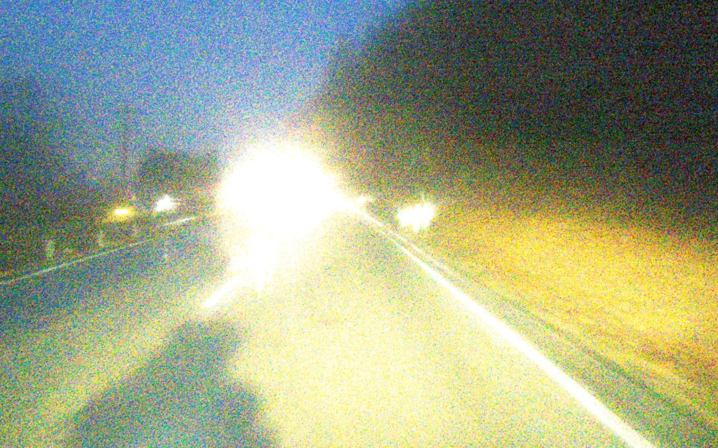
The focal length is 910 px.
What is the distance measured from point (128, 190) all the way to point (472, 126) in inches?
868

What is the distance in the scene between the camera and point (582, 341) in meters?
8.90

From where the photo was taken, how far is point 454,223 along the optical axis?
2849 centimetres

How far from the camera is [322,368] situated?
8027mm

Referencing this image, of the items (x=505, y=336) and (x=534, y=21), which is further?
(x=534, y=21)

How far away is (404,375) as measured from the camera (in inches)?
301

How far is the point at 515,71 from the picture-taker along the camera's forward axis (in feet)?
110

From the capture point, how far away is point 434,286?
14864mm

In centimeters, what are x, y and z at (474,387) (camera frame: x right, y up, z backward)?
(92, -124, -729)

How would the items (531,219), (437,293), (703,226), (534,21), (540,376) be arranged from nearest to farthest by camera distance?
(540,376), (703,226), (437,293), (531,219), (534,21)

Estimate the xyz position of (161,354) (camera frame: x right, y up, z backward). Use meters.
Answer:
(-1.85, -1.16, -8.56)

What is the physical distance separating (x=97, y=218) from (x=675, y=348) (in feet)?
156

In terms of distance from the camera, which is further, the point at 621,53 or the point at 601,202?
the point at 621,53

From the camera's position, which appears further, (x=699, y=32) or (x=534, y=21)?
(x=534, y=21)

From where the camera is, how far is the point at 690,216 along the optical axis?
40.9ft

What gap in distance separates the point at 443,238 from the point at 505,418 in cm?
1937

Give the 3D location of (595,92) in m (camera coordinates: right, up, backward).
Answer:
(6.58, 3.49, -25.22)

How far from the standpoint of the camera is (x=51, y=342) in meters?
9.01

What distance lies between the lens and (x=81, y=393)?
22.7ft

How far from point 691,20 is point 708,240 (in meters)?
7.68

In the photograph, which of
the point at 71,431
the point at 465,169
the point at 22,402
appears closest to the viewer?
the point at 71,431

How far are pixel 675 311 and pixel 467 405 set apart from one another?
3734 mm

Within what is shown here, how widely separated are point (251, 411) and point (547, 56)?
23.9 metres
